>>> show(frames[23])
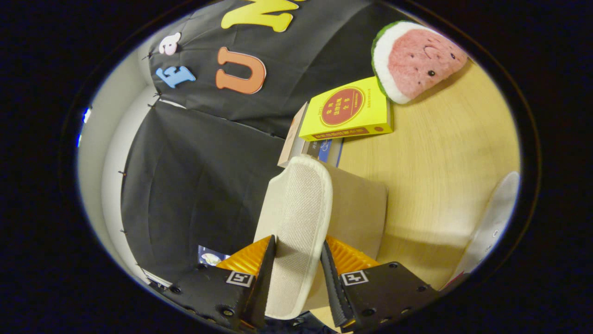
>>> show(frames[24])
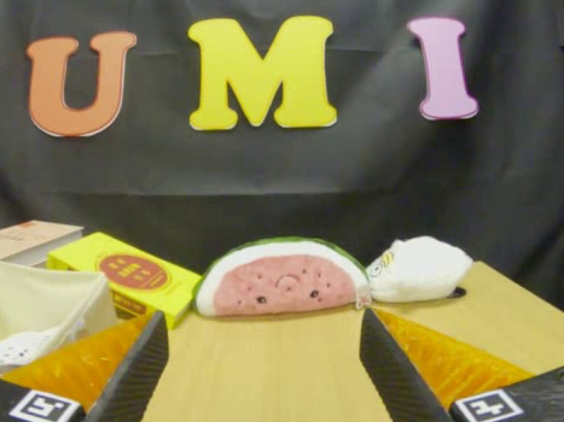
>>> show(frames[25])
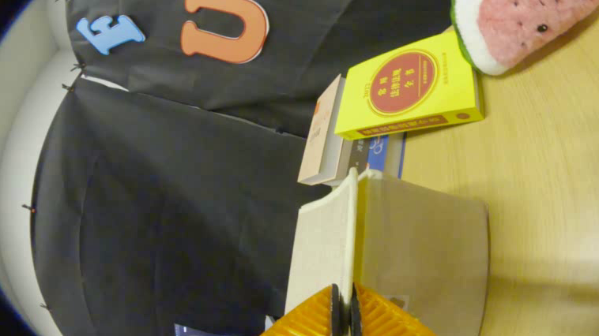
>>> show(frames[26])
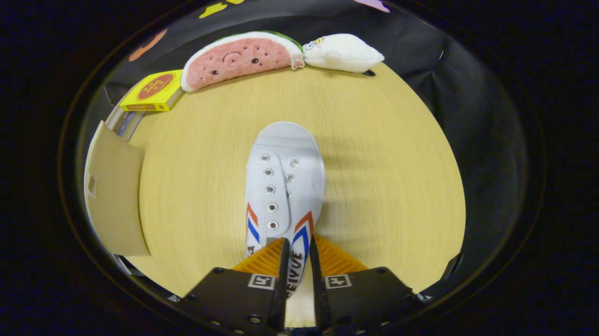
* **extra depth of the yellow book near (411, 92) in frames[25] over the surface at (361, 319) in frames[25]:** 25.2 cm
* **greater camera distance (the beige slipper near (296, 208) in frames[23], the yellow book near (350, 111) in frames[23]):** The yellow book
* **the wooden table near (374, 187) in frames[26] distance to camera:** 19.1 cm
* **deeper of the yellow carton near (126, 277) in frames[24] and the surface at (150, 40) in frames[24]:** The surface at (150, 40) in frames[24]
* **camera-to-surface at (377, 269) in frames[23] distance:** 5.8 cm
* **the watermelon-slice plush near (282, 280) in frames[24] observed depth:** 61.8 cm
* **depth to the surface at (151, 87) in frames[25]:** 92.7 cm
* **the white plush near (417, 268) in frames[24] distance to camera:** 62.3 cm
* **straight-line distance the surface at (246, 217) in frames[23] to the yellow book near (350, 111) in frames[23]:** 92.2 cm
